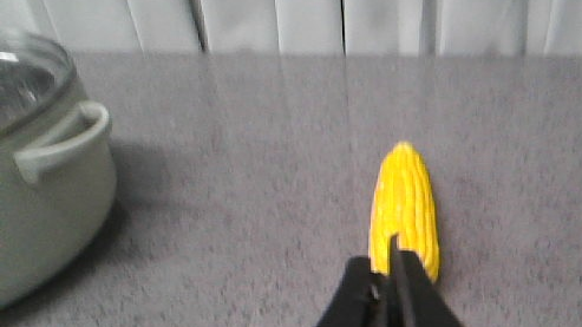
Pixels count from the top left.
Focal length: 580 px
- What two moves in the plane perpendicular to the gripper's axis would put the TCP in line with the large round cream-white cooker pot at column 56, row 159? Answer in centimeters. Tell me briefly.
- It's 21.0 centimetres to the left and 7.4 centimetres down.
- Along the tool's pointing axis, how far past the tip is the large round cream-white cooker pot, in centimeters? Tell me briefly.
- About 25.0 centimetres, forward only.
